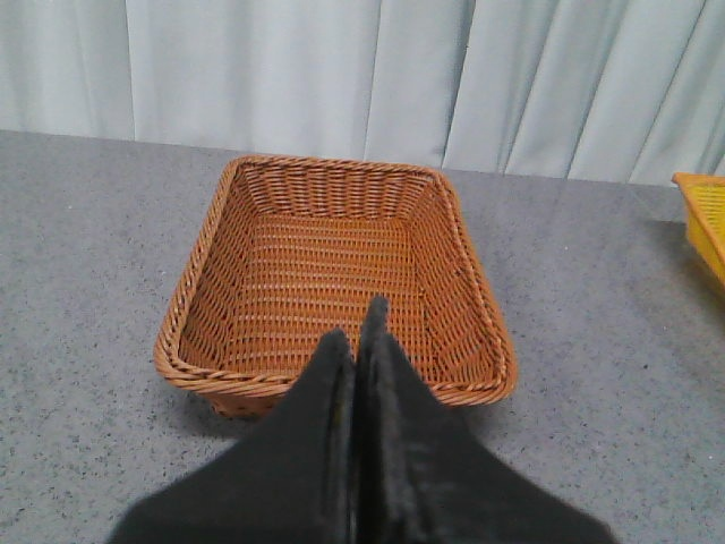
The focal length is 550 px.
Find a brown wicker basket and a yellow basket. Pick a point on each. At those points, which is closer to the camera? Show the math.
Brown wicker basket: at (306, 237), depth ≈ 59.4 cm
Yellow basket: at (704, 192), depth ≈ 65.6 cm
Depths: 59.4 < 65.6
Closer: brown wicker basket
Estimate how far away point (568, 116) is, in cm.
78.4
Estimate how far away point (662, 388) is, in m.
0.48
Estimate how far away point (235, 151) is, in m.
0.79
